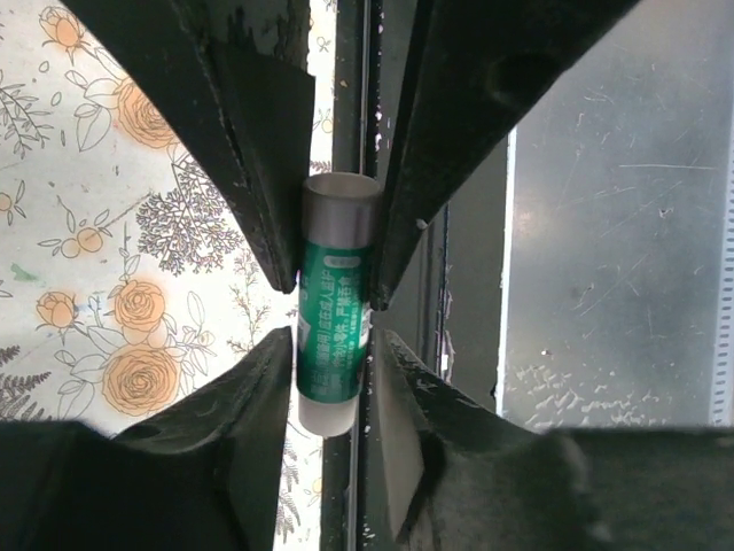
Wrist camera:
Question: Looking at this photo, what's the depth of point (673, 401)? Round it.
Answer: I'd estimate 54 centimeters.

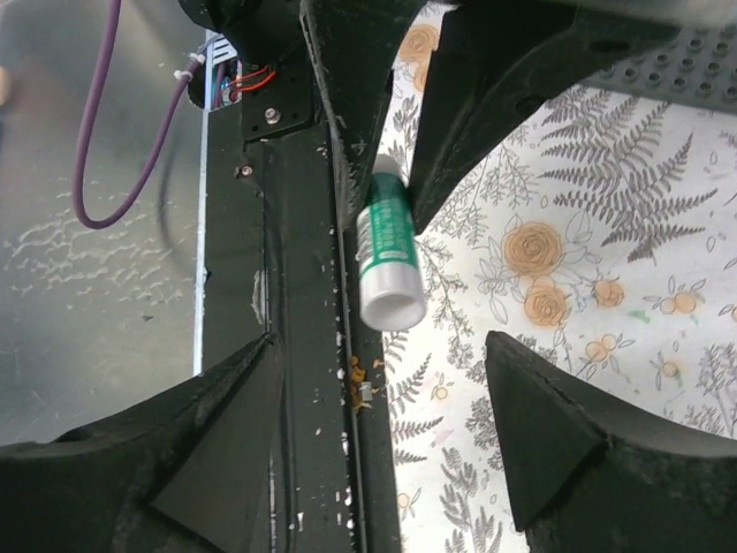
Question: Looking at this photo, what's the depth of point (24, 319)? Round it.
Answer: I'd estimate 49 centimeters.

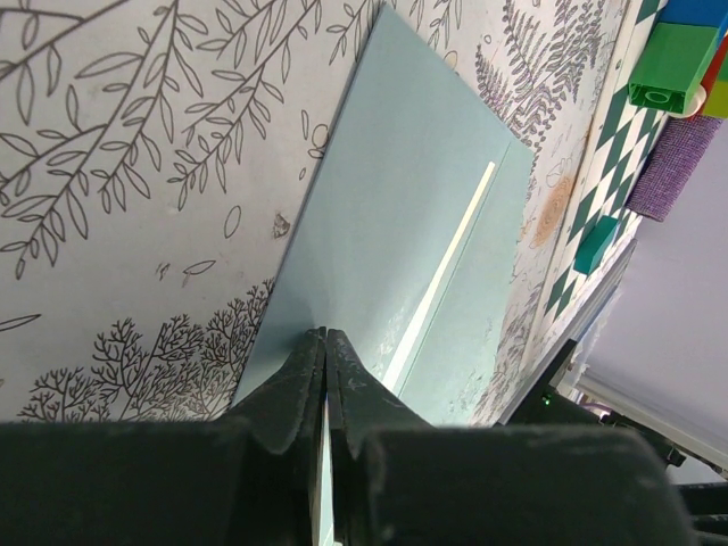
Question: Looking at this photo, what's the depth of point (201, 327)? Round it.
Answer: I'd estimate 11 centimeters.

